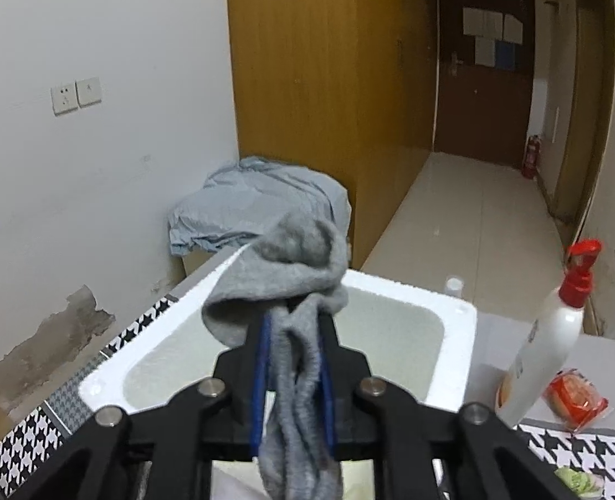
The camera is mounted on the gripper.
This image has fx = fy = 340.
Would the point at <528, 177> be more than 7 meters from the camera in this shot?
no
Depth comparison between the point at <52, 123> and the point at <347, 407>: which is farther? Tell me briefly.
The point at <52, 123> is farther.
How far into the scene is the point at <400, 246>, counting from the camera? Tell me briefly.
The depth is 1.96 meters.
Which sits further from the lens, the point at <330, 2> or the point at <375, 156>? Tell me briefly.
I think the point at <375, 156>.
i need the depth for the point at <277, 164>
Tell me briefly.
About 1.48 meters from the camera.
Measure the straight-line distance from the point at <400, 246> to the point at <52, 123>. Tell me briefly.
Around 1.82 meters.
